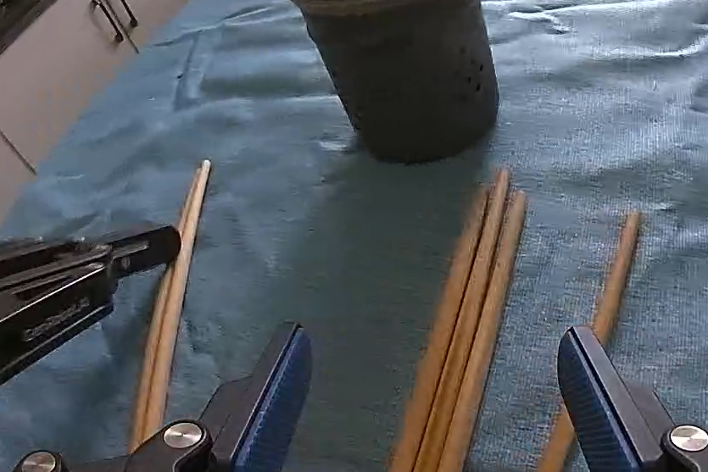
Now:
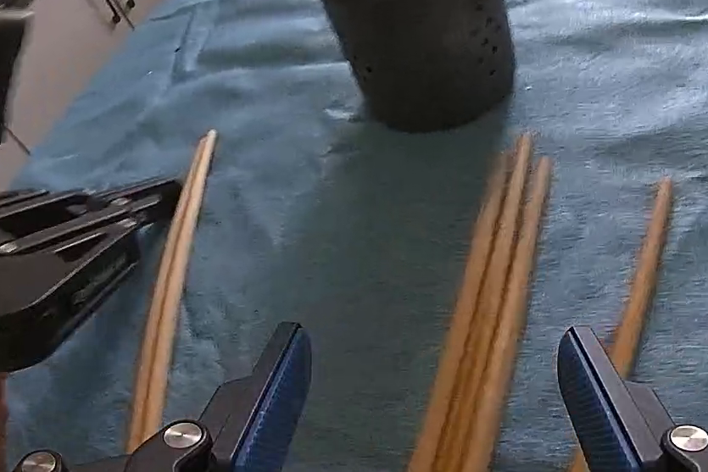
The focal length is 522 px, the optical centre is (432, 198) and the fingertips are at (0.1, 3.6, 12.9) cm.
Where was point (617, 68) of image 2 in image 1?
[595, 104]
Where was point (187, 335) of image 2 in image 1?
[187, 349]
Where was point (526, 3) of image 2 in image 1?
[512, 40]
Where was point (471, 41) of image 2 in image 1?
[454, 81]
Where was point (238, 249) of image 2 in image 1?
[234, 271]
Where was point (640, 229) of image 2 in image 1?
[608, 258]
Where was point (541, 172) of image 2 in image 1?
[517, 204]
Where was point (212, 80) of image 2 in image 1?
[212, 108]
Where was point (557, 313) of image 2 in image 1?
[528, 335]
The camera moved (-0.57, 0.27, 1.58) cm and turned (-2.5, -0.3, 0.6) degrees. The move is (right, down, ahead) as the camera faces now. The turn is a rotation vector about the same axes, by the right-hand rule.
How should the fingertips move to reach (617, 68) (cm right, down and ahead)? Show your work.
Match in image 1: (595, 104)
Lens distortion: too large to triangulate
Depth by eye ≈ 22.3 cm
Right of the camera ≈ 8.5 cm
Down from the camera ≈ -6.0 cm
From the fingertips = (right, down, depth) − fingertips = (8.5, -6.0, 22.3) − (0.1, 3.6, 12.9) = (8.4, -9.6, 9.4) cm
If I closed now, would that point be between the fingertips? no
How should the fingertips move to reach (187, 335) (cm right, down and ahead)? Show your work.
Match in image 1: (187, 349)
Lens distortion: too large to triangulate
Depth by eye ≈ 19.1 cm
Right of the camera ≈ -10.0 cm
Down from the camera ≈ 5.6 cm
From the fingertips = (right, down, depth) − fingertips = (-10.0, 5.6, 19.1) − (0.1, 3.6, 12.9) = (-10.1, 2.0, 6.2) cm
If I closed now, would that point be between the fingertips? no
